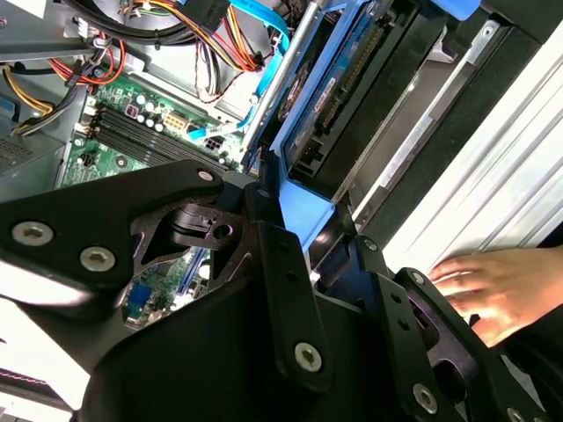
Point (x=329, y=358) has a depth from the camera of 6.6 centimetres.
Point (x=15, y=349) has a depth from the camera of 6.4 centimetres.
Point (x=236, y=242) has a depth from the camera of 11.3 centimetres.
Point (x=352, y=308) has a depth from the camera of 9.3 centimetres.
Point (x=500, y=398) has a depth from the camera of 8.1 centimetres.
Point (x=385, y=192) has a depth from the camera of 20.0 centimetres.
